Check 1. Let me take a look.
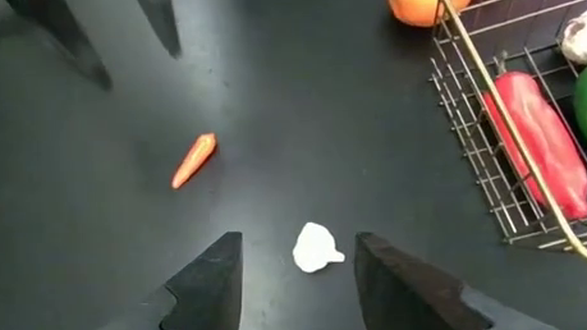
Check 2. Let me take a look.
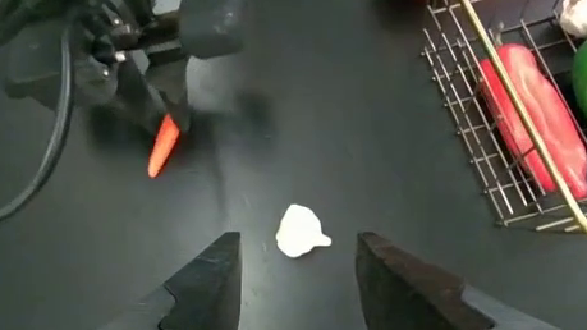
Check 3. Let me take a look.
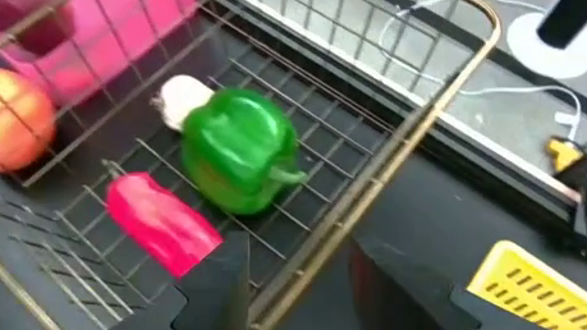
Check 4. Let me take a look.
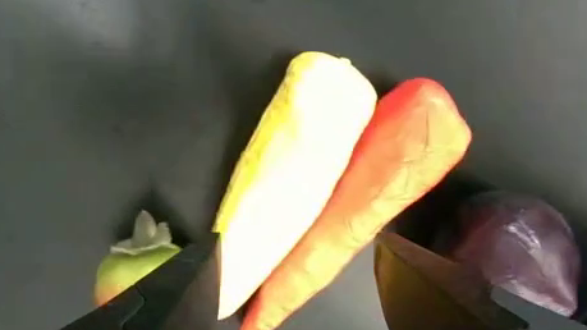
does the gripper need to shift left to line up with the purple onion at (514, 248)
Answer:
No.
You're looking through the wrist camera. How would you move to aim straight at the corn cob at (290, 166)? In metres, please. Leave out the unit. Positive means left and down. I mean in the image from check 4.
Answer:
(0.002, -0.006)
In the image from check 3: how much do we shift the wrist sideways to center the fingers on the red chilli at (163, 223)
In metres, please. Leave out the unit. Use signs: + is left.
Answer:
0.083
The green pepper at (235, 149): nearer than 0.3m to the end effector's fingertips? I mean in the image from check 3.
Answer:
Yes.
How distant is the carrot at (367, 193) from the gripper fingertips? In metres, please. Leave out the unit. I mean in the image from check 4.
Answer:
0.065
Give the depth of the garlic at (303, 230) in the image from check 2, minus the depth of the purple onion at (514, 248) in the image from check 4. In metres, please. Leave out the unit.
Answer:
0.116
